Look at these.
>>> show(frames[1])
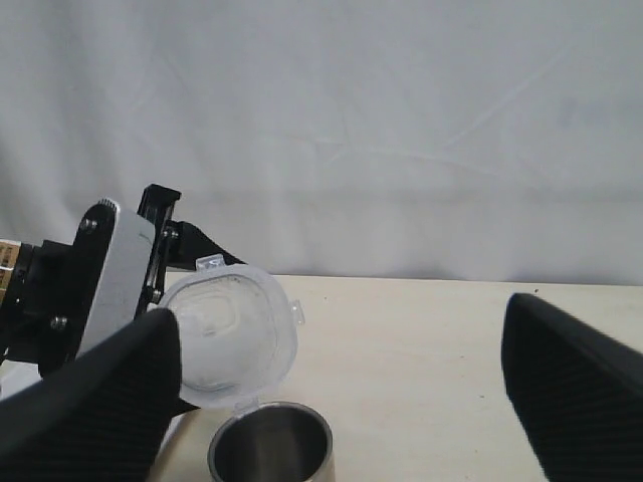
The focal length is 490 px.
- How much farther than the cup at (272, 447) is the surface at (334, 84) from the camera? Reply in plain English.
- Just about 26.4 cm.
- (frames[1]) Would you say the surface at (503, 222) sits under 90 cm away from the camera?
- yes
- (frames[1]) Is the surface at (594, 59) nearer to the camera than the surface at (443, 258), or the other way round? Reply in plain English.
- The surface at (594, 59).
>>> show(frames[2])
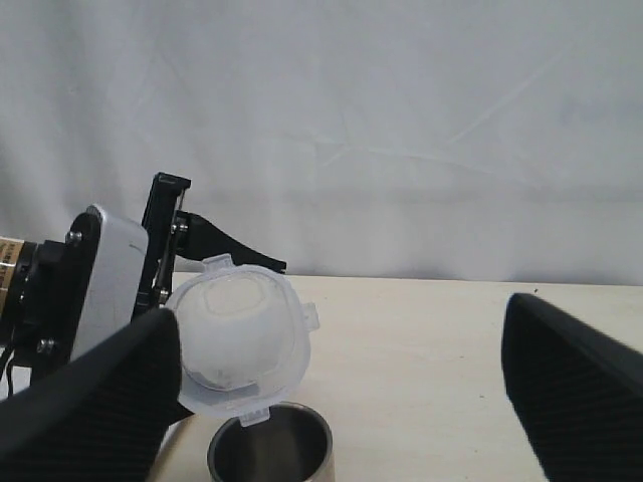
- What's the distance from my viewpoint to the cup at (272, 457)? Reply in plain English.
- It's 32.3 cm away.
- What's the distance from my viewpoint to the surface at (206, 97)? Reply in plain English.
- That's 61.7 cm.
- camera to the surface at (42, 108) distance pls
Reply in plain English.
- Roughly 65.8 cm from the viewpoint.
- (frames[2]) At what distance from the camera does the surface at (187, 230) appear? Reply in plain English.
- The camera is 29.0 cm from the surface at (187, 230).
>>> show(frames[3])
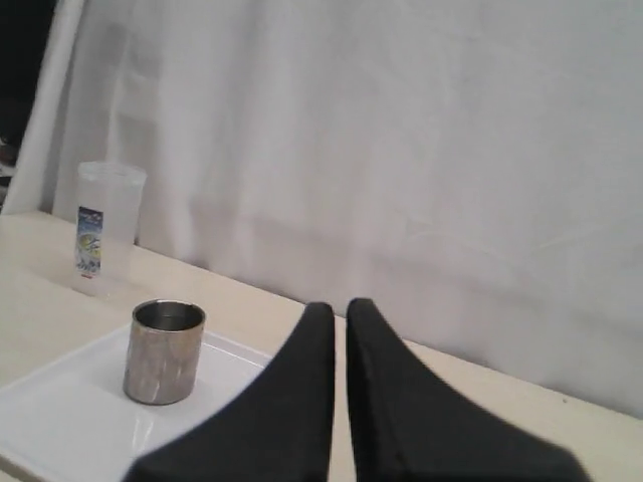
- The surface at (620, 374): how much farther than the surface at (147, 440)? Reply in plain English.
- Close to 21.7 cm.
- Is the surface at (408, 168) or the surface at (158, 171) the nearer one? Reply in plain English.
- That's the surface at (408, 168).
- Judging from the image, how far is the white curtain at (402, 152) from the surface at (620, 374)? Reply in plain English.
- ~41.4 cm
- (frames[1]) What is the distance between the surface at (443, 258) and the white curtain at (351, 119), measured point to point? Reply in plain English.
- My estimate is 21.5 cm.
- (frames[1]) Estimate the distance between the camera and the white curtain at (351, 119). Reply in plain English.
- Depth: 59.7 cm.
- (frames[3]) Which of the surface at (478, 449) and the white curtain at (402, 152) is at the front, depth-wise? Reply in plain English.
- The surface at (478, 449).
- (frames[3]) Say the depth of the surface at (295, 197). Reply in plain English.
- It's roughly 77.3 cm from the lens.
